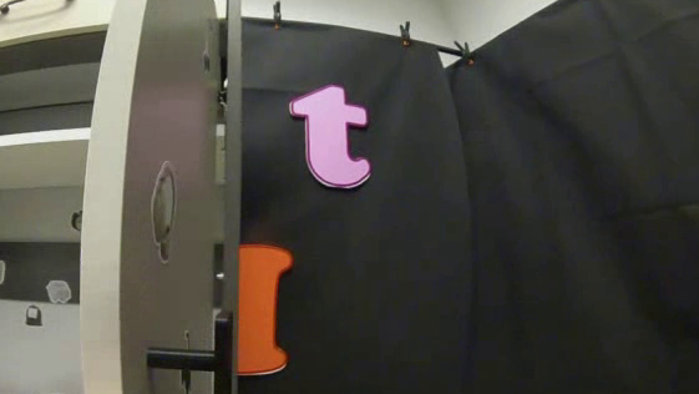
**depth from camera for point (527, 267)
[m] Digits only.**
0.781

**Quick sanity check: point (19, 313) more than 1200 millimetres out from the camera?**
no

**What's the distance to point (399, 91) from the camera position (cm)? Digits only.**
97.5

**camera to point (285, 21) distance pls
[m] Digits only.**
0.955

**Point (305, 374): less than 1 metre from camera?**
yes

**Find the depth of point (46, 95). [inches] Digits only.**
20.8

